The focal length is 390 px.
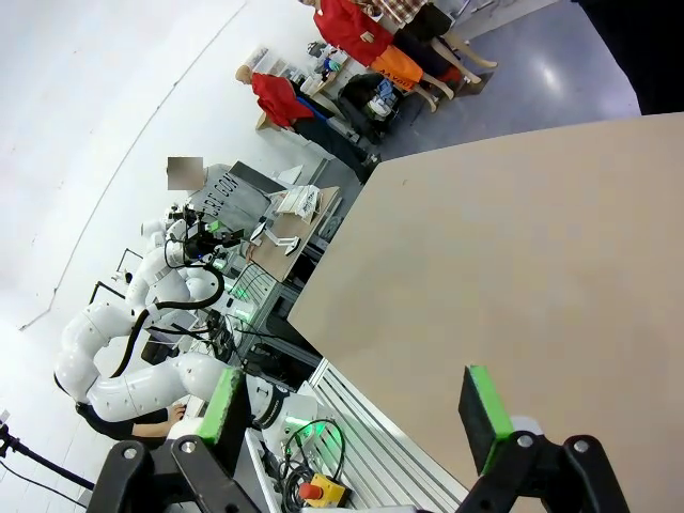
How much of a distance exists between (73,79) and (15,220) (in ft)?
5.825

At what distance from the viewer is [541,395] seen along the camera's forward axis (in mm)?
401

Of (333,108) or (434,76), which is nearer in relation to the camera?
(434,76)

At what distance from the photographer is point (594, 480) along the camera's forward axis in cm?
7.1

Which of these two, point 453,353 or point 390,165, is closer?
point 453,353

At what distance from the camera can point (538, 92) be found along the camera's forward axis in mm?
2184

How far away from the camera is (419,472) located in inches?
25.60

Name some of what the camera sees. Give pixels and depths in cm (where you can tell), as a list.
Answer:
- yellow box [329,497]: 73.3 cm
- panel [257,177]

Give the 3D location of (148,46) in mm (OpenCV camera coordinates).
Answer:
(-2315, -2561, 3595)

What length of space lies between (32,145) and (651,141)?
5090mm

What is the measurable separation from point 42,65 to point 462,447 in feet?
17.065

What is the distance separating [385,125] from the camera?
427.8 cm

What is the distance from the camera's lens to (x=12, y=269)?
11.032 ft

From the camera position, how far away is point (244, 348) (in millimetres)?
2062

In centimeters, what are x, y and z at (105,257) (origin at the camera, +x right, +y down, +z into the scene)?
(-282.3, -8.9, 392.8)

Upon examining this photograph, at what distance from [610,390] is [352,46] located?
327.6 centimetres

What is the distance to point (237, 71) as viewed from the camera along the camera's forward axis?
4.026 meters
